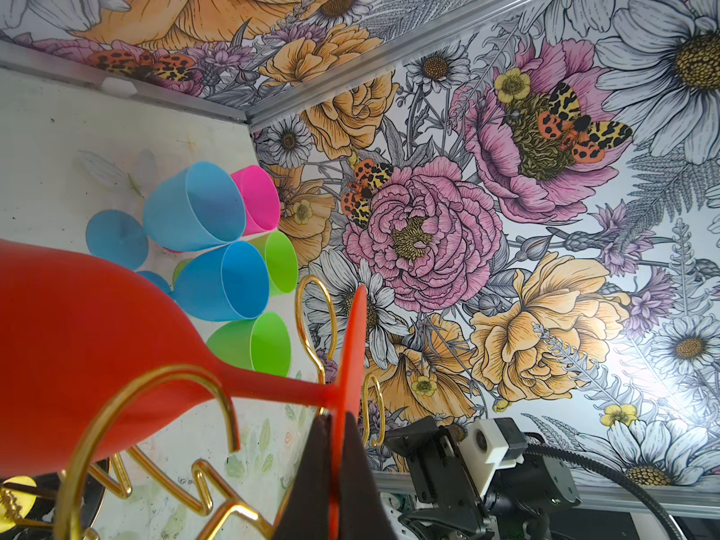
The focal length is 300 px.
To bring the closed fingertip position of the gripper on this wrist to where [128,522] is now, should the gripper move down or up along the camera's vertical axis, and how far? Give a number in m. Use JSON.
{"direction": "down", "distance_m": 0.214}

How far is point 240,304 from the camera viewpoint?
0.349 m

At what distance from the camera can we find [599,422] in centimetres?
75.8

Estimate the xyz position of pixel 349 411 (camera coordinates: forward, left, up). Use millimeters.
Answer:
(92, 4, -39)

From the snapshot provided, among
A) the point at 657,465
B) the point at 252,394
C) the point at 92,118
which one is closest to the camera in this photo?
the point at 252,394

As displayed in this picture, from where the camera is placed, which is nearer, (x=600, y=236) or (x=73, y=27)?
(x=73, y=27)

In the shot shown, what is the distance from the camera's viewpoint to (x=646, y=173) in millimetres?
607

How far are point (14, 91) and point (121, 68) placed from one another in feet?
0.520

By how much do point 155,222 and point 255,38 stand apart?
328 millimetres

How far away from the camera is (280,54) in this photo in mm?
516

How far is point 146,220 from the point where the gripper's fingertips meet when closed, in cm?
31.9

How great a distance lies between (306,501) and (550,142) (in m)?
0.735

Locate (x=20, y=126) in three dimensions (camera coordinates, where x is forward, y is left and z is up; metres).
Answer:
(0.280, 0.352, 0.139)

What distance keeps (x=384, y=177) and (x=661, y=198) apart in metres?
0.519

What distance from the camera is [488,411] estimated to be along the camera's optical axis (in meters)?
0.818

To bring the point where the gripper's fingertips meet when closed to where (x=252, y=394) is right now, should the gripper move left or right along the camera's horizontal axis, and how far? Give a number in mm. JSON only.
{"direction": "left", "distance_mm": 27}

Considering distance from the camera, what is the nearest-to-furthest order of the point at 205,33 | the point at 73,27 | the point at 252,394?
1. the point at 252,394
2. the point at 73,27
3. the point at 205,33

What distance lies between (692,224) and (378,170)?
595 mm

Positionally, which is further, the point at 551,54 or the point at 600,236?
the point at 600,236

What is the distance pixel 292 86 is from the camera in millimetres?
664

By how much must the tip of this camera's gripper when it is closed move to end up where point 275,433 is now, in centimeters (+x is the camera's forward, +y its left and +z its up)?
(49.5, 15.8, -24.9)

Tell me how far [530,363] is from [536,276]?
20.1 cm

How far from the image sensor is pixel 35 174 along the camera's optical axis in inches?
11.29

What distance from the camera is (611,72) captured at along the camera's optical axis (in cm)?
57.4

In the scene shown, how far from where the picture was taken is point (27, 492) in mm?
235

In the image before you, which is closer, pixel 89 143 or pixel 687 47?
pixel 89 143

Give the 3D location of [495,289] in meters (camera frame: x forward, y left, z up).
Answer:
(0.729, -0.307, -0.040)
